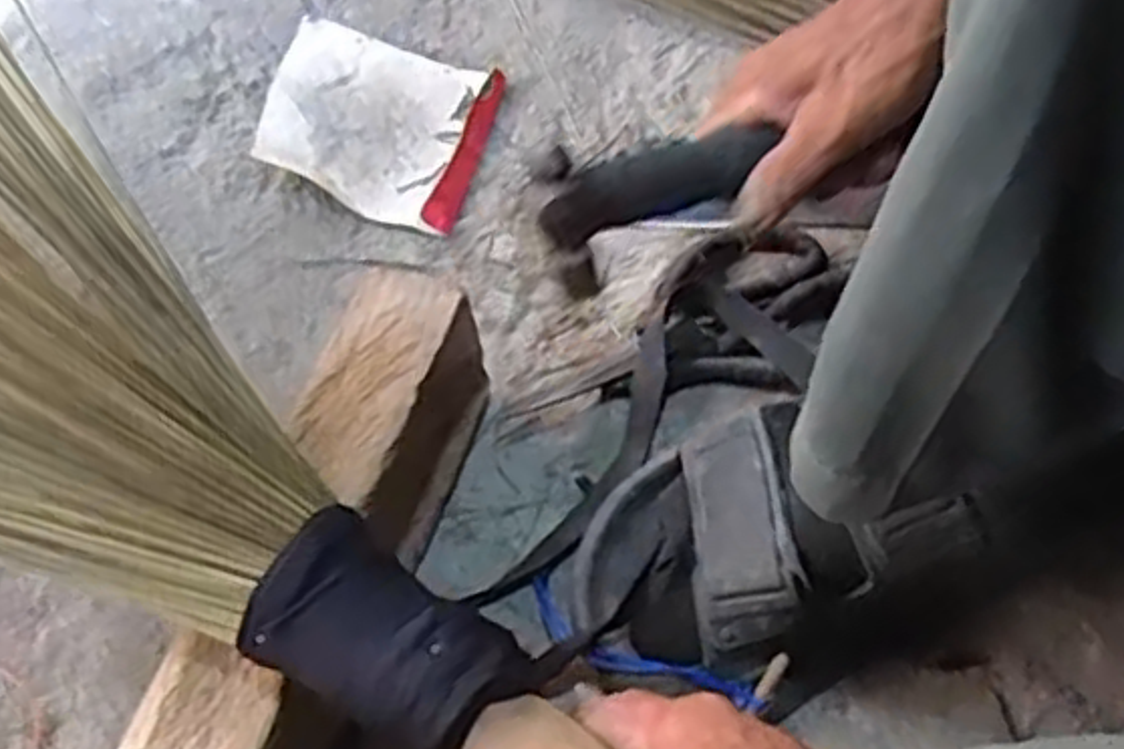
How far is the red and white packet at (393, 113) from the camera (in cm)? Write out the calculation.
Edges: (266, 94), (480, 160)
Real size ≈ 13.2 cm
Size in the image = √((480 - 266)² + (160 - 94)²) = 224 px
Focal length ≈ 1140 px
Distance from the camera = focal length × real size / size in the image = 1140 × 13.2 / 224 = 67.2 cm
